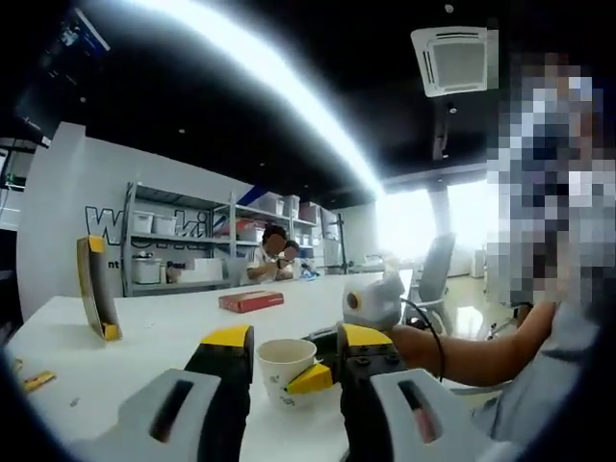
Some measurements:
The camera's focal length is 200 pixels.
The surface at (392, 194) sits 500 centimetres from the camera.
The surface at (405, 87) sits 180 centimetres from the camera.
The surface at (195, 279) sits 229 centimetres from the camera.
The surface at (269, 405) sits 19 centimetres from the camera.
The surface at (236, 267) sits 232 centimetres from the camera.
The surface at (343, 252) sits 254 centimetres from the camera.
